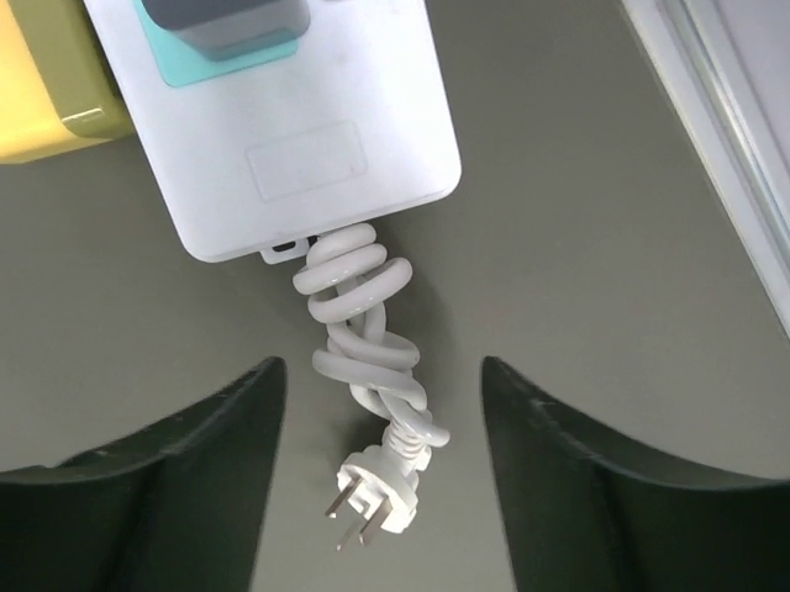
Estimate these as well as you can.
> Sweeping the gripper from the image's right edge toward its left edge, which object does it meet first, the white power strip near x=295, y=136 or the yellow cube plug near x=49, y=93?
The white power strip
> Someone named the side of the yellow cube plug near x=49, y=93 that the white power strip near x=295, y=136 is on and got it wrong. Which side did they name, left or right?
Left
